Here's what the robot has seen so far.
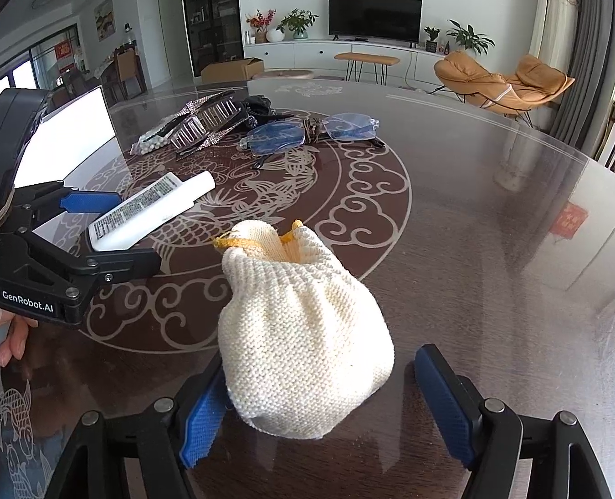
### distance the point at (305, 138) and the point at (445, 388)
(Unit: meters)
approximately 0.237 metres

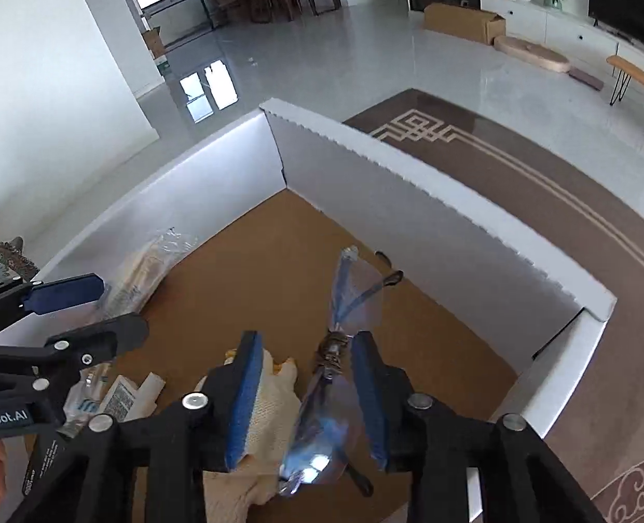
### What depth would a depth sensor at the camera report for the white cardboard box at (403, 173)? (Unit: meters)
approximately 0.169 metres

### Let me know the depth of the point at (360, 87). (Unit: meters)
approximately 1.599 metres

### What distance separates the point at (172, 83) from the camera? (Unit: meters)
approximately 2.454 metres

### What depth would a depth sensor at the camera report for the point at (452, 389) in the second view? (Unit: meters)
approximately 0.187 metres

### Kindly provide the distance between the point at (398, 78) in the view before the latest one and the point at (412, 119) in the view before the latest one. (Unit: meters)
approximately 2.383 metres

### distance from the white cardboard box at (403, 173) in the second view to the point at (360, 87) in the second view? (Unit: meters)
approximately 1.710 metres

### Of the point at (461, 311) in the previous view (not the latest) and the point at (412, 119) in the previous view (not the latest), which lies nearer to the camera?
the point at (461, 311) in the previous view (not the latest)

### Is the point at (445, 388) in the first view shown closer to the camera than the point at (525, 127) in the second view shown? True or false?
true

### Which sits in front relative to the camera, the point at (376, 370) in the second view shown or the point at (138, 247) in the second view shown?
the point at (376, 370) in the second view shown

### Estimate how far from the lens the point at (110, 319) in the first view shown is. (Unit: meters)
approximately 0.140 metres

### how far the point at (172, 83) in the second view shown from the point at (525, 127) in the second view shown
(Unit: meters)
approximately 2.885 metres

